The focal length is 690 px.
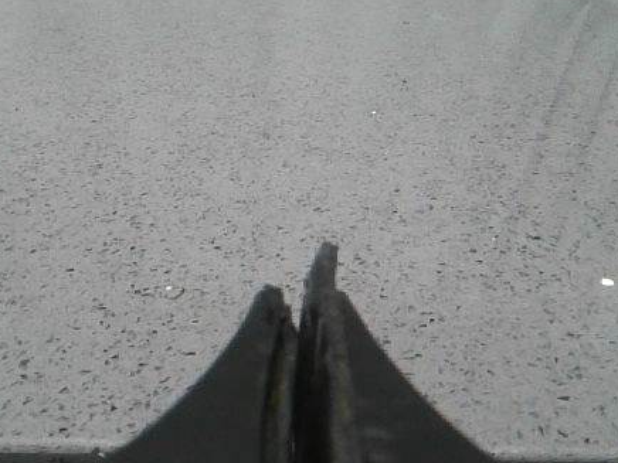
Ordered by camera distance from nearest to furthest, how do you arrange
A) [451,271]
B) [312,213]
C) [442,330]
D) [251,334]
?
[251,334] < [442,330] < [451,271] < [312,213]

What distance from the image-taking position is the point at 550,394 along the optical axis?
0.211m

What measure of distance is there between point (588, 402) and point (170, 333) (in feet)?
0.427

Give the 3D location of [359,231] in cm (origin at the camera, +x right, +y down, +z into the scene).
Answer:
(2.1, 0.0, 28.8)

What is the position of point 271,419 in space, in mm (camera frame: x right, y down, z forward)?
(-4, 22, 82)

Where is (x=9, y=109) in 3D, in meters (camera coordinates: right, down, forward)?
(-0.170, -0.069, 0.392)

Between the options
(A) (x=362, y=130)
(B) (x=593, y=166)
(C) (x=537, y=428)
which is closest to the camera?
(C) (x=537, y=428)

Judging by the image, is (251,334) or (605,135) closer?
(251,334)

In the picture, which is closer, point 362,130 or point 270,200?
point 270,200

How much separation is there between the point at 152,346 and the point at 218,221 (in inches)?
3.11

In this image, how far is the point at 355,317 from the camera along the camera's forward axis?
0.108 m

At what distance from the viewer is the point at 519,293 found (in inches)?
9.98

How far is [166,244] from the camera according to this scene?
277mm

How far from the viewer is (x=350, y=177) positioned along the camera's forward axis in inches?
12.95

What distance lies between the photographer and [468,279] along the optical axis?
10.25 inches

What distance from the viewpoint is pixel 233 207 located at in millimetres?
303

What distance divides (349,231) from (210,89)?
0.604 feet

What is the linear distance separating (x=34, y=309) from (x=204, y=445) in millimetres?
188

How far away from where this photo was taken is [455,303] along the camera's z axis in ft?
0.813

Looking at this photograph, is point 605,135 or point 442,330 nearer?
point 442,330

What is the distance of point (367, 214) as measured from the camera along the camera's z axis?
0.982ft

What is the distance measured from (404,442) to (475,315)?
0.174 meters

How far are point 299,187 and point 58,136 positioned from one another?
138 millimetres
